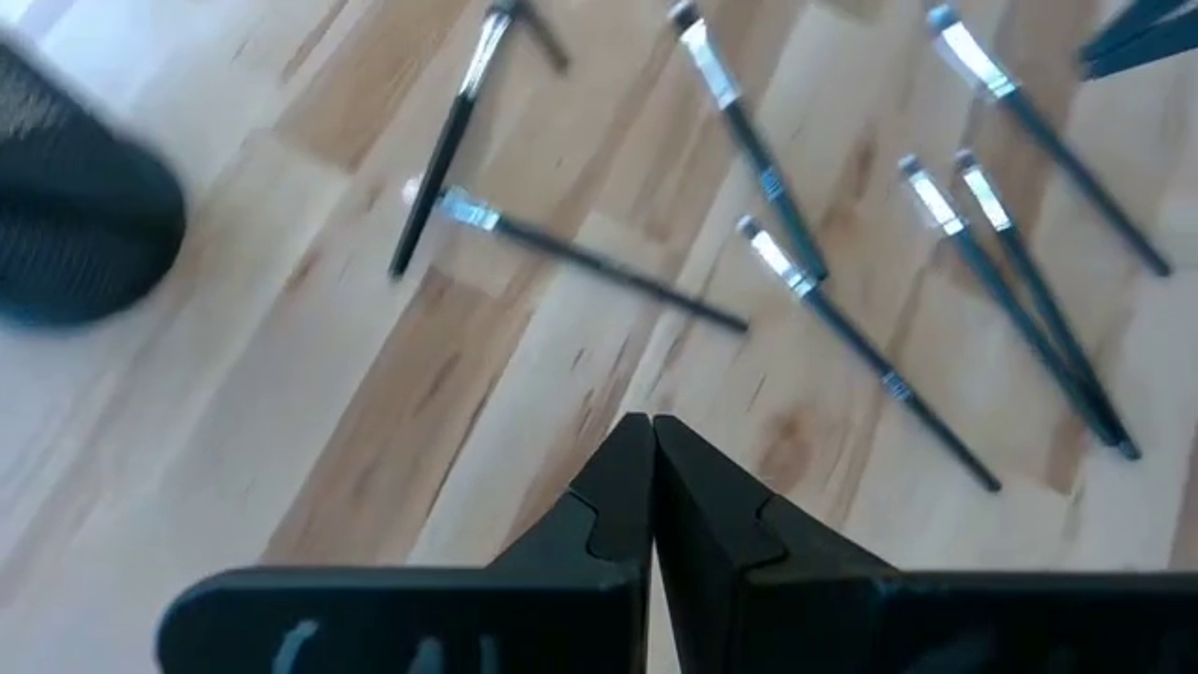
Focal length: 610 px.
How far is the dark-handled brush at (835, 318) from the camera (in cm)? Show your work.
Physical size ≈ 14.4 cm
Edge pixels: (741, 220), (999, 489)
Size in pixels = √((999 - 741)² + (489 - 220)²) = 373 px
Depth = focal length × physical size / size in pixels = 610 × 14.4 / 373 = 23.5 cm
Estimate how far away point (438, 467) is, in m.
0.21
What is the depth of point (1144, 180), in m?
0.27
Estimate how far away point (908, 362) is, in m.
0.24
